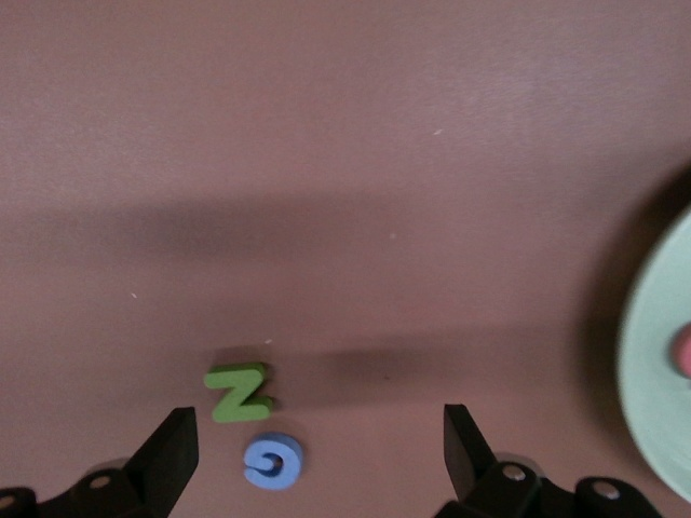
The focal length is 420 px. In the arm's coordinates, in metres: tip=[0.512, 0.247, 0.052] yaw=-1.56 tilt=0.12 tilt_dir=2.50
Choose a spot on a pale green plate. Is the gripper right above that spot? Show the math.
Pale green plate: at (653, 391)
Where the gripper would land: (333, 352)
Gap right in the picture ≈ 0.160 m
Gap up in the picture ≈ -0.016 m
Picture right, in the arm's axes = (cos(yaw), sin(yaw)) = (cos(-1.56), sin(-1.56)) = (0.011, -1.000)
Picture up, in the arm's axes = (-sin(yaw), cos(yaw)) = (1.000, 0.011)
Move = gap right * picture right + gap up * picture up = 0.160 * (0.011, -1.000) + (-0.016) * (1.000, 0.011) = (-0.014, -0.160) m
Goal = tip + move = (0.512, 0.247) + (-0.014, -0.160) = (0.498, 0.087) m
Length of the move = sqrt((-0.014)^2 + (-0.160)^2) = 0.161 m
Lined up (within 0.02 m)? 0.161 >= 0.02, so no
